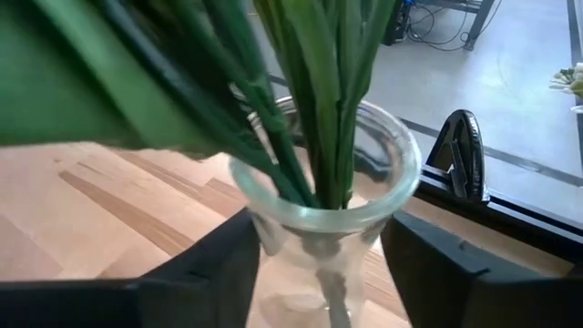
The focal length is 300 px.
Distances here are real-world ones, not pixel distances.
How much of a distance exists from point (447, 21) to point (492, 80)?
0.810m

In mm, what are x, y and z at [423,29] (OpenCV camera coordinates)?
(1070, -1149, 2487)

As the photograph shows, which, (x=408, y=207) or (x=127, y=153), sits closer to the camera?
(x=408, y=207)

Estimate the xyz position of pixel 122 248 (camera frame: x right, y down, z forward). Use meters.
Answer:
(-0.123, 0.059, 0.206)

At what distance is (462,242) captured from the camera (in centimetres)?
7.3

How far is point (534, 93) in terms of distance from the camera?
1932 millimetres

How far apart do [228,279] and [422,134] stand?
170.6 centimetres

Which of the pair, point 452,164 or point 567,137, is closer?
point 452,164

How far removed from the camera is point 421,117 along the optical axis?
1729mm

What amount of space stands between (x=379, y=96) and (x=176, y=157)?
178.5 cm

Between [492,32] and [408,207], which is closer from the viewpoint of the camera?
[408,207]

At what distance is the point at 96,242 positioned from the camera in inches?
8.20

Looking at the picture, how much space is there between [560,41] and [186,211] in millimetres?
3426

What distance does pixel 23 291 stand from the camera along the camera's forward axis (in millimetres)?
34

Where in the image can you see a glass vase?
(323, 219)

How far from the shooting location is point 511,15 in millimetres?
2843

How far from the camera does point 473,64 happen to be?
2.203m

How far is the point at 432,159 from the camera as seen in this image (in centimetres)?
28.5
